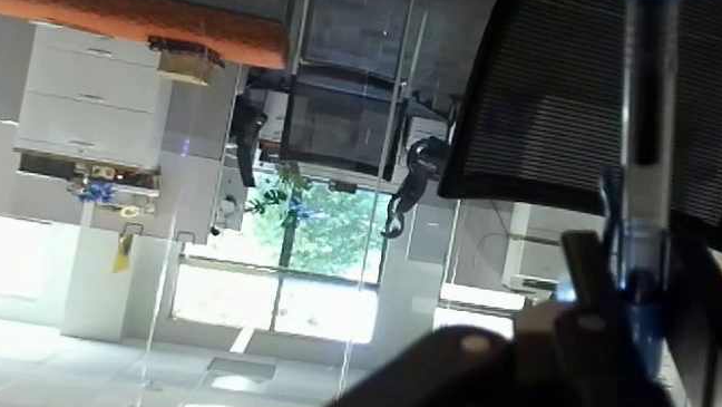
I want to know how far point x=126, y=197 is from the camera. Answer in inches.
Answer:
204.4 in.
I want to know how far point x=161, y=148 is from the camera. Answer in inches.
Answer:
200.9 in.
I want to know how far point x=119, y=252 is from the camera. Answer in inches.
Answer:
214.2 in.
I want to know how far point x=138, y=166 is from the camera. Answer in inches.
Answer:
201.8 in.
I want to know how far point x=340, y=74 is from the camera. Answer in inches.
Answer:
151.7 in.
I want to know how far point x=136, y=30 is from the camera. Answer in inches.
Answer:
134.2 in.
